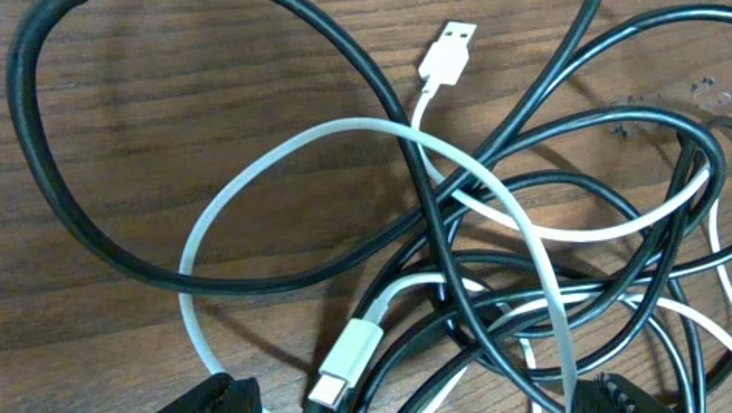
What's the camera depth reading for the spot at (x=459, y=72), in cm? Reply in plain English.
18.5 cm, roughly.

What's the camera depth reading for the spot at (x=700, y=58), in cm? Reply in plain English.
23.4 cm, roughly.

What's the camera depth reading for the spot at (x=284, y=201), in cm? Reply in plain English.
16.4 cm, roughly.

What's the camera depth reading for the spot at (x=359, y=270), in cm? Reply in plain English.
16.7 cm, roughly.

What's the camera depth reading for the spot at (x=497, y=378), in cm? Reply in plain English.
17.4 cm, roughly.

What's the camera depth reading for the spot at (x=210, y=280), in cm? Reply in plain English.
14.0 cm, roughly.

